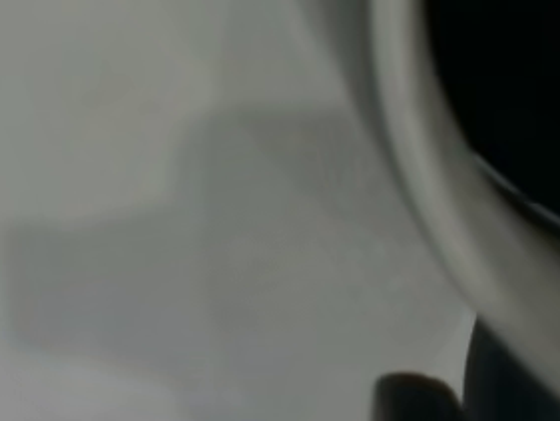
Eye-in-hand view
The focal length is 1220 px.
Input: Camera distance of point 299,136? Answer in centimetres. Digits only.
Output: 20.2
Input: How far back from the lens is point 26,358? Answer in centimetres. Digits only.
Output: 22.2
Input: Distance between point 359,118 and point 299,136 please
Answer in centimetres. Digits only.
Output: 1.0
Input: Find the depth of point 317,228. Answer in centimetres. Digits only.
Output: 20.8
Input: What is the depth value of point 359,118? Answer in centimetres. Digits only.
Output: 19.9
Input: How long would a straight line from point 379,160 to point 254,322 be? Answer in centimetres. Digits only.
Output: 3.8
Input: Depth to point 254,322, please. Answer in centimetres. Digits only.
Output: 21.7
